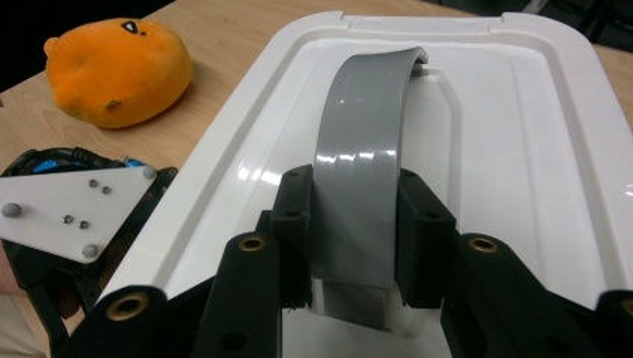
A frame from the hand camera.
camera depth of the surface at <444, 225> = 0.07 meters
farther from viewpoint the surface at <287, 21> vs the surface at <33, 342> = the surface at <287, 21>
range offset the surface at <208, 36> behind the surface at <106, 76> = 0.16 meters
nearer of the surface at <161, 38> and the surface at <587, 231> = the surface at <587, 231>
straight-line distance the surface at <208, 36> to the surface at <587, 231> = 0.52 meters
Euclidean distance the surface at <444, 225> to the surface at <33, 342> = 0.32 meters
